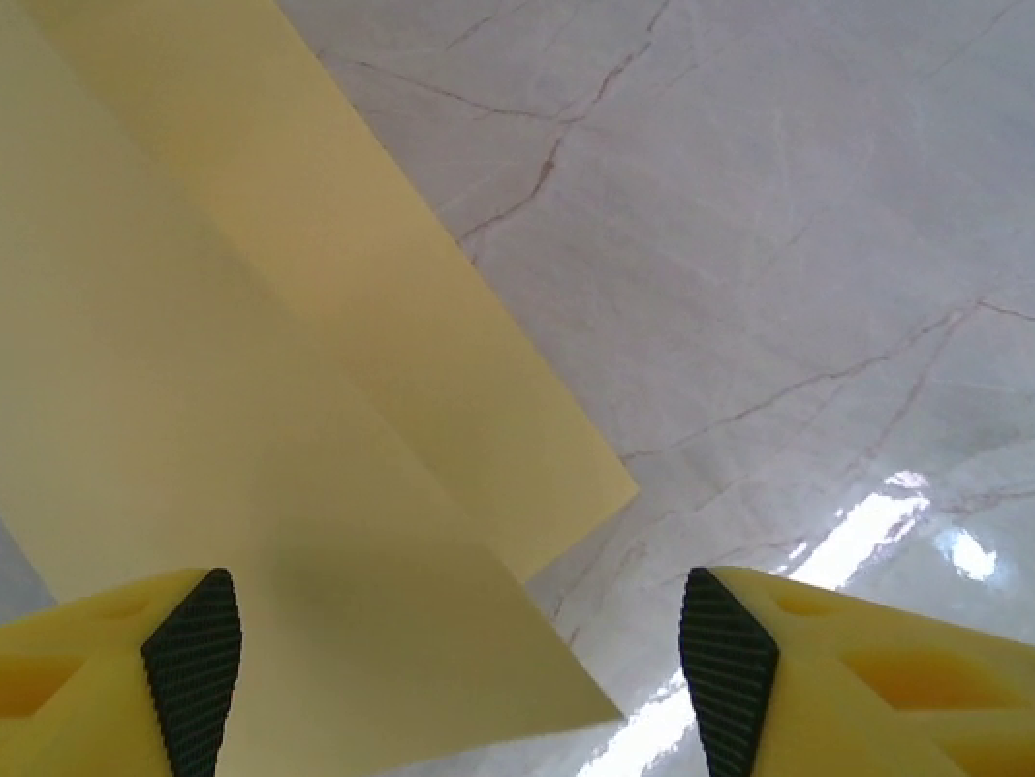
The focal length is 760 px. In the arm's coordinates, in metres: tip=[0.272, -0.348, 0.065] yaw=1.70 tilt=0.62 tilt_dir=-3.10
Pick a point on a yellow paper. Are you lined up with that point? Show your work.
Yellow paper: at (163, 22)
Where the gripper would land, going straight down: (441, 557)
Error right in the picture: about -0.053 m
Error up in the picture: about 0.102 m
Picture right, in the arm's axes = (cos(yaw), sin(yaw)) = (cos(1.70), sin(1.70)) = (-0.129, 0.992)
Picture up, in the arm's axes = (-sin(yaw), cos(yaw)) = (-0.992, -0.129)
Move = error right * picture right + error up * picture up = -0.053 * (-0.129, 0.992) + 0.102 * (-0.992, -0.129) = (-0.094, -0.066) m
New position = tip + move = (0.272, -0.348) + (-0.094, -0.066) = (0.178, -0.414) m
Length of the move = sqrt((-0.094)^2 + (-0.066)^2) = 0.115 m
Lined up (within 0.02 m)? 0.115 >= 0.02, so no
